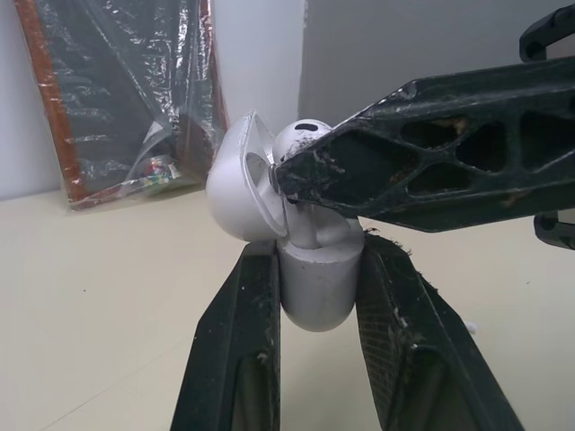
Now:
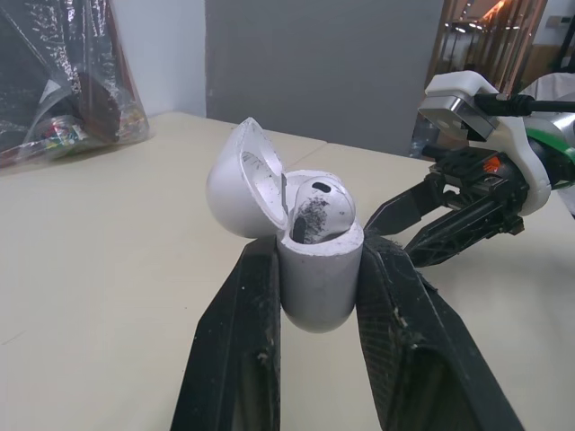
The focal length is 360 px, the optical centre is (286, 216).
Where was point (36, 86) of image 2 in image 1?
[141, 128]
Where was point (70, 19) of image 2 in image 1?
[178, 66]
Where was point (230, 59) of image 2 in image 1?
[322, 96]
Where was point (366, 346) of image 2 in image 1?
on the gripper
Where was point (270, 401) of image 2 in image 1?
on the gripper
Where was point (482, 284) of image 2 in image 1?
out of view
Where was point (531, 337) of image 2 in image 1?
out of view
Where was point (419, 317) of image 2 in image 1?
on the gripper
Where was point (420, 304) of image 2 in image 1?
on the gripper
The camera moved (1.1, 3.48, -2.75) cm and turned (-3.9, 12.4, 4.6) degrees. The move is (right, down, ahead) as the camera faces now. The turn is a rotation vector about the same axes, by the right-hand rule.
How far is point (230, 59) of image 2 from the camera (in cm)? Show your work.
Match in image 1: (322, 96)
Lens distortion: small
Corrected for the turn = (322, 96) rotated by (3.9, -12.4, -4.6) degrees = (233, 68)
Shift in y = 68 − 59 = 9 px, too small to triangulate
Estimated depth ≈ 83.4 cm
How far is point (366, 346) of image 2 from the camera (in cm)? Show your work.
Match in image 1: it moves with the camera, so can't triangulate
Estimated depth ≈ 7.7 cm
